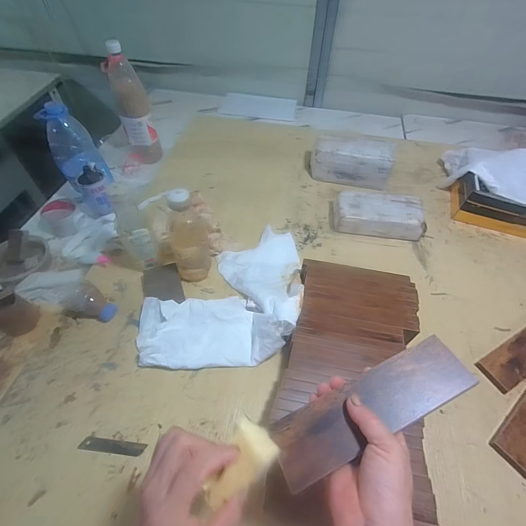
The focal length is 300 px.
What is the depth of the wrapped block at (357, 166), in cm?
83.5
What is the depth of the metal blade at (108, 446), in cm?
44.9
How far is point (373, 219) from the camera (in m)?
0.712
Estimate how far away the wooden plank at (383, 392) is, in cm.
30.2
